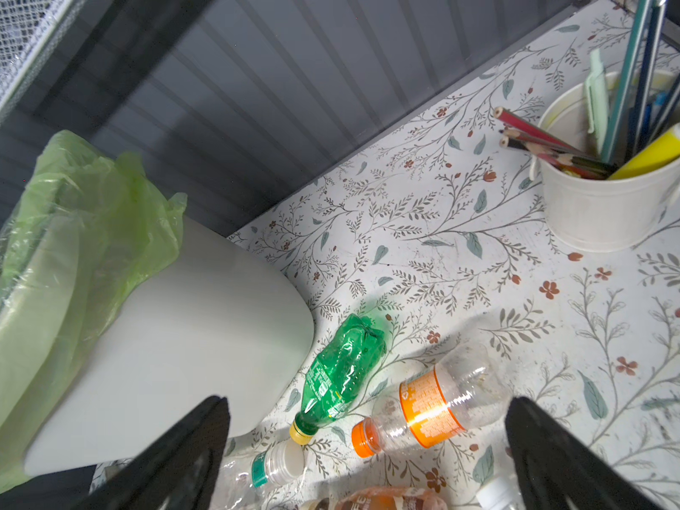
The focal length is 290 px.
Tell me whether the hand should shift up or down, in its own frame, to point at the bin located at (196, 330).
It's down in the gripper's frame.
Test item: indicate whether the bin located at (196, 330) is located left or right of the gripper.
left
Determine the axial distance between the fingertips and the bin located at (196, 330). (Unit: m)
The bin located at (196, 330): 0.143 m.
